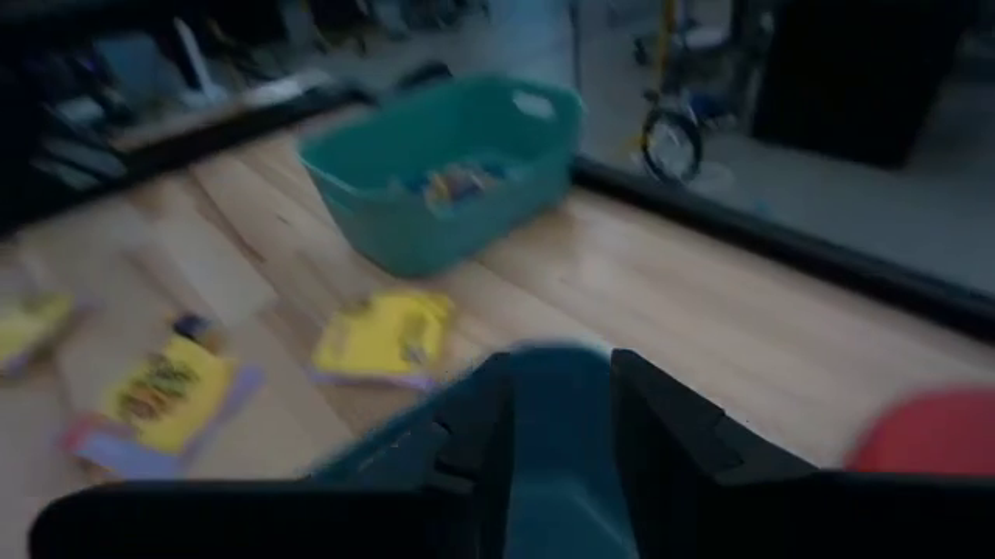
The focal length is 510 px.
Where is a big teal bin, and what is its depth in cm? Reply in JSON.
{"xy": [485, 117], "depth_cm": 47.9}
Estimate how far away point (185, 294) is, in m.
0.38
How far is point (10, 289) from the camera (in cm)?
41.0
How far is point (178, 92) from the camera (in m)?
3.22
